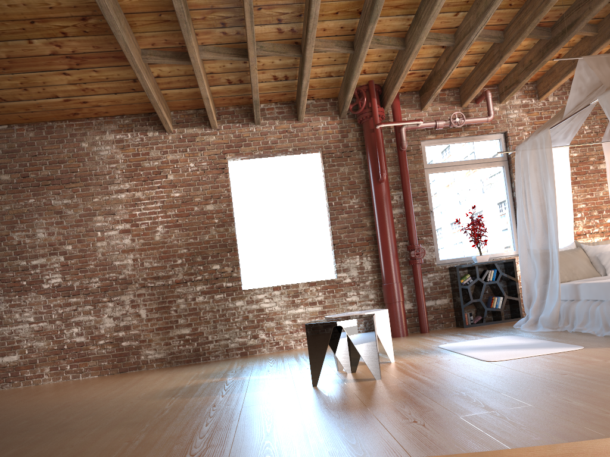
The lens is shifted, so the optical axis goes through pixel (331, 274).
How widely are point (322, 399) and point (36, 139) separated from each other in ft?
18.5

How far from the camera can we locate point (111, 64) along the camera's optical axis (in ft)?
18.6

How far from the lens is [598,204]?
767cm

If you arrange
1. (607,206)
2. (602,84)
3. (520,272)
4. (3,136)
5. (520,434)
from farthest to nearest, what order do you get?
(607,206) → (3,136) → (520,272) → (602,84) → (520,434)

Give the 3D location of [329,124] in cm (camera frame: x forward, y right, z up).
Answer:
(727, -3, 207)

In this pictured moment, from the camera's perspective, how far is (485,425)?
8.02ft

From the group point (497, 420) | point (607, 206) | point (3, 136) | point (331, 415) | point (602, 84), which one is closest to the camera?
point (497, 420)

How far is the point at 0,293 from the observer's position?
263 inches

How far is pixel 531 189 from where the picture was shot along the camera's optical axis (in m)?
5.82

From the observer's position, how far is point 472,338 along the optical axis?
5.84 meters

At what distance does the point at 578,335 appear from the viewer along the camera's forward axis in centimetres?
502

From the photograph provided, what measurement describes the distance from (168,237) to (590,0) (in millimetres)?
5548

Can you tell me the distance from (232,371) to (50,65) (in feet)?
12.3

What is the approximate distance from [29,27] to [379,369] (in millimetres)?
4443

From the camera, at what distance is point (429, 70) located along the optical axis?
22.4ft

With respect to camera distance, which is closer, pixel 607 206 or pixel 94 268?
pixel 94 268

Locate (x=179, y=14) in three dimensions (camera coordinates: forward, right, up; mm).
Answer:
(4511, -1311, 2229)

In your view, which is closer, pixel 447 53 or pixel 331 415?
pixel 331 415

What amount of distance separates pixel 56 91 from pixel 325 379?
469 centimetres

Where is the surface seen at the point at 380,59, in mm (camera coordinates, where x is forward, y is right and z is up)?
(6344, 583, 2595)

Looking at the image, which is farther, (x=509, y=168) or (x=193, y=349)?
(x=509, y=168)

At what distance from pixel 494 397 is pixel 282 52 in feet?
14.4

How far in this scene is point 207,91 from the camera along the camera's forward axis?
599 cm
